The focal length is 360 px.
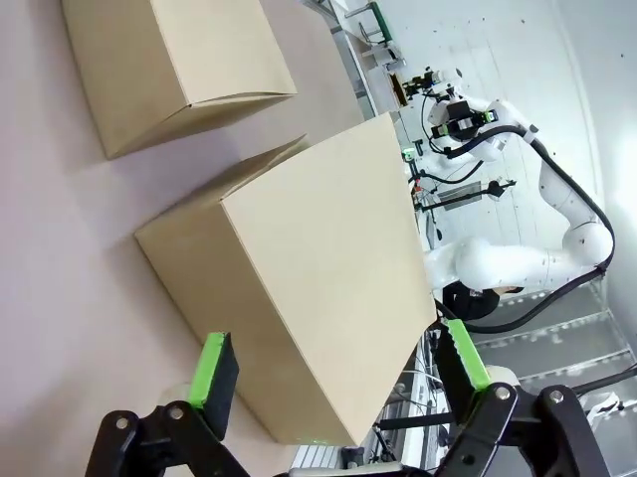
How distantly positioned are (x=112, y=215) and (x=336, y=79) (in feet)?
2.493

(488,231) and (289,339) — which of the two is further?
(488,231)

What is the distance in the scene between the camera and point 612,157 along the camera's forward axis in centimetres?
205.7

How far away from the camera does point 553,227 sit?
2.851m

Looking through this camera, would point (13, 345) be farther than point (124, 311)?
No

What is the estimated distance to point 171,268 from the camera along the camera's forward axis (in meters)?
0.242

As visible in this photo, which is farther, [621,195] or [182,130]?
[621,195]

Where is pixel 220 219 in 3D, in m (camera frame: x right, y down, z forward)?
(-0.057, -0.014, 0.204)

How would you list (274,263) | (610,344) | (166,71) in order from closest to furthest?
(166,71) → (274,263) → (610,344)

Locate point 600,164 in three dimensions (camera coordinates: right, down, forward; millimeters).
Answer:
(2338, -658, 2287)

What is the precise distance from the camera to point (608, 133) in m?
2.009

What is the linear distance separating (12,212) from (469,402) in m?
0.241

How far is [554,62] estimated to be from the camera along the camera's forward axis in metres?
2.167

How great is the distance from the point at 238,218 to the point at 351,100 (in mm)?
825

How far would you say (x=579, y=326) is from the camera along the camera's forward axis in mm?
3068

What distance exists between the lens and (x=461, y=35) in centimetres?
233.3

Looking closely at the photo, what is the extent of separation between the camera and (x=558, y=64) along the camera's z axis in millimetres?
2160

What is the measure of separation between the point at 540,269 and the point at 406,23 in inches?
97.21

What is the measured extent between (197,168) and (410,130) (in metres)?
2.762

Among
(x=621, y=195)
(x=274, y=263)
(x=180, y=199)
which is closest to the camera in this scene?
(x=274, y=263)

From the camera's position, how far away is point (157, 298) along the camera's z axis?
24.8 cm

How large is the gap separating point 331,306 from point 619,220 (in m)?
3.096

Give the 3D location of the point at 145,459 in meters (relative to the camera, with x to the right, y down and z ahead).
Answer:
(-0.050, 0.063, 0.083)
